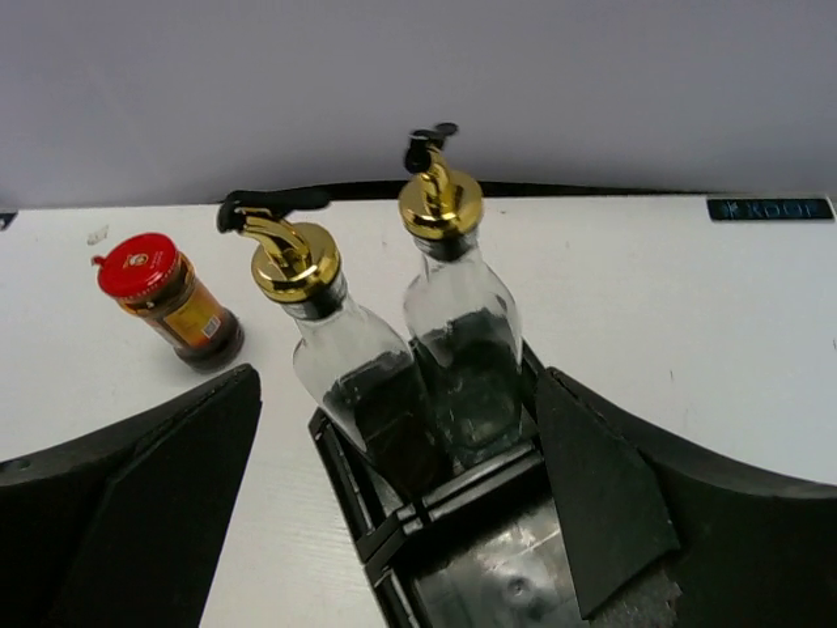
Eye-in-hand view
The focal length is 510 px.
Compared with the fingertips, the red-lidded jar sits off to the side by 8 inches left.
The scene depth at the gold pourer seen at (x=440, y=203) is 8 inches.
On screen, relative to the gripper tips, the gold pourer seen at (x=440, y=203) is higher.
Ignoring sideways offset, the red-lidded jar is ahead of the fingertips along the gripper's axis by 8 inches.
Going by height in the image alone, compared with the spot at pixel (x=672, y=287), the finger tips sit lower.
